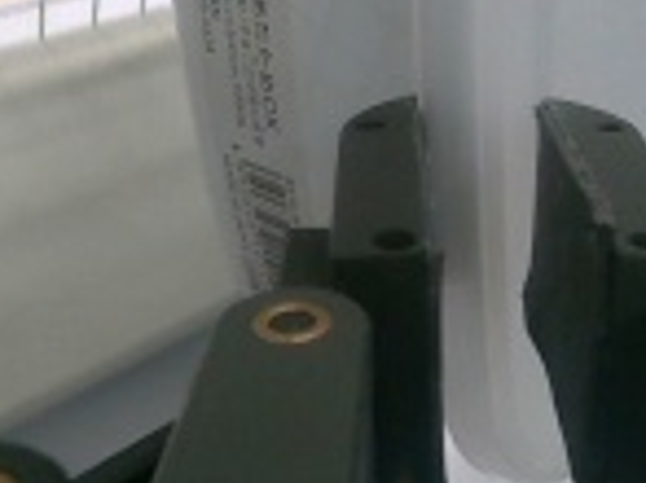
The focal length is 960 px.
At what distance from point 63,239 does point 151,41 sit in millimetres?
122

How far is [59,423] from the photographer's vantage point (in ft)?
1.040

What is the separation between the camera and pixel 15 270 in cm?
33.5

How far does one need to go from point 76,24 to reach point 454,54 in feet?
1.141

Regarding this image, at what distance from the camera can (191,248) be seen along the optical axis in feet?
1.175

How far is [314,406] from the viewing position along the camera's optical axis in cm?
6.7

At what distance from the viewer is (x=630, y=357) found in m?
0.082

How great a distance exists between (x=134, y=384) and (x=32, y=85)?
0.138 metres

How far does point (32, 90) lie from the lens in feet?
1.291

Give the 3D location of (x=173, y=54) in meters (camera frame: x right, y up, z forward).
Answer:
(-0.065, 0.083, 0.427)

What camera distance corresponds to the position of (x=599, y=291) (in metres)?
0.082

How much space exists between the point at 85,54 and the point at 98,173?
7.0cm

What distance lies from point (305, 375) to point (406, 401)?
1.8 cm

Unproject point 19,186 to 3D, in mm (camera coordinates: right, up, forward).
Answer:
(-109, 20, 359)

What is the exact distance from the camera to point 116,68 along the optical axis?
0.413 metres

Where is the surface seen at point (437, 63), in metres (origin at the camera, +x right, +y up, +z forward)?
(0.014, 0.022, 0.115)

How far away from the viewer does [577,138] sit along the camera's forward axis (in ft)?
0.334
